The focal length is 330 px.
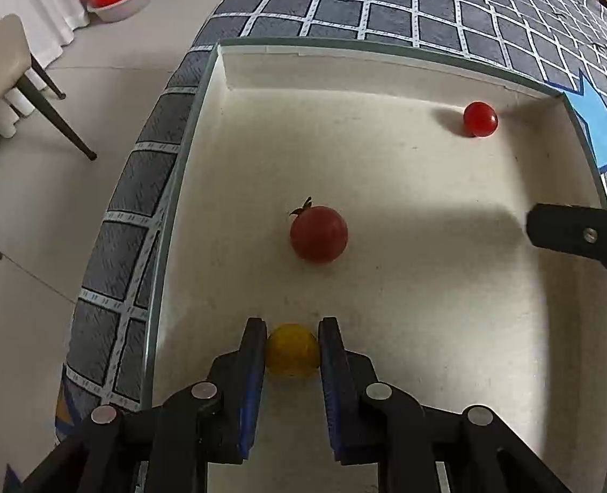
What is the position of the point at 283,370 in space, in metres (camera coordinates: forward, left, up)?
(0.113, 0.007, -0.045)

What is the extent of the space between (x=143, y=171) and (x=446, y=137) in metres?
0.165

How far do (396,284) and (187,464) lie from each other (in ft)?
0.357

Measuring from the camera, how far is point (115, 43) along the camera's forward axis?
967 mm

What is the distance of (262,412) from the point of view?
0.392ft

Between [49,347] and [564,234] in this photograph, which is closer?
[564,234]

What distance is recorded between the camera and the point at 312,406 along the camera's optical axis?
0.396ft

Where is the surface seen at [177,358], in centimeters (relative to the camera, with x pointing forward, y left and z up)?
(12.1, 5.0, -4.5)

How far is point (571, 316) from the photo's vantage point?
0.432ft

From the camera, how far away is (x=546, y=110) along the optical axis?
15.5cm

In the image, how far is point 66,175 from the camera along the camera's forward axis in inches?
30.79

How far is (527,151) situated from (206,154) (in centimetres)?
18.5

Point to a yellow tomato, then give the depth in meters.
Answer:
(292, 348), 0.112 meters

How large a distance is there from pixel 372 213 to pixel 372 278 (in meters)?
0.030

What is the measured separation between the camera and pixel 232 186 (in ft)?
0.497

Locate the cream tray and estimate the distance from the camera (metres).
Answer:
[193, 176], 0.132 metres

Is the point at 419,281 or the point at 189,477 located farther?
the point at 419,281

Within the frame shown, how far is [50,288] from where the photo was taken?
68.0 centimetres

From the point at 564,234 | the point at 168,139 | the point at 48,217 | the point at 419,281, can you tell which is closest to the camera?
the point at 564,234
